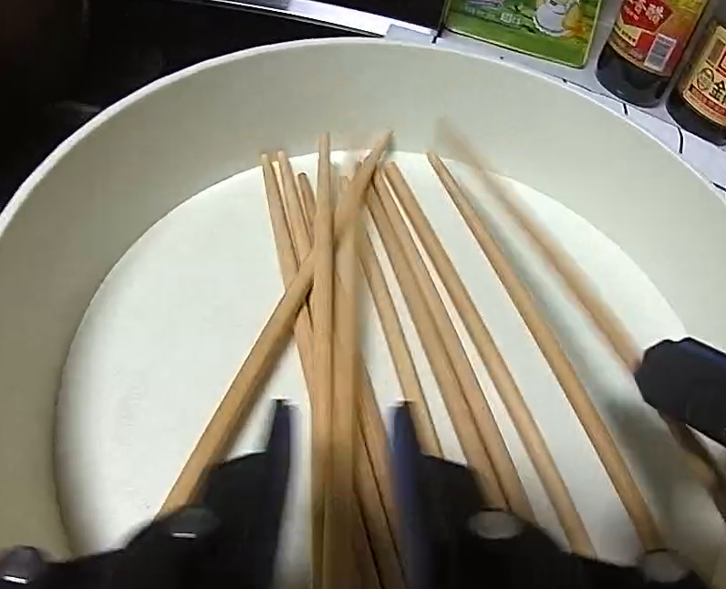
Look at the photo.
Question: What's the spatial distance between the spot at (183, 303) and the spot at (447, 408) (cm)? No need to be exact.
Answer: 10

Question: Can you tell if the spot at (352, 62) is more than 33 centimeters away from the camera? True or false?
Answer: false

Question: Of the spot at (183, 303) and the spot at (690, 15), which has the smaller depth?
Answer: spot at (183, 303)

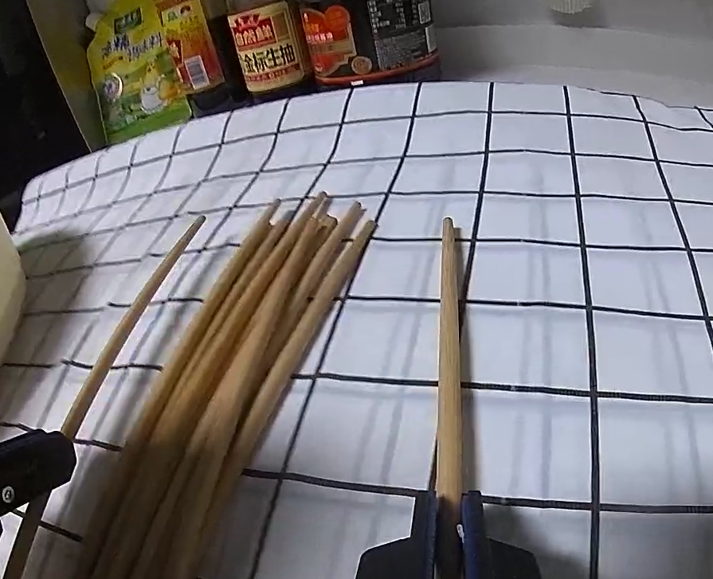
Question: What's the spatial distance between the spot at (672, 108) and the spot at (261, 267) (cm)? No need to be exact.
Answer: 27

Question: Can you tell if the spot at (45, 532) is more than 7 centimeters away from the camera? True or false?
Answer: true

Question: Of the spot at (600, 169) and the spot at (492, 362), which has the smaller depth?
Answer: spot at (492, 362)

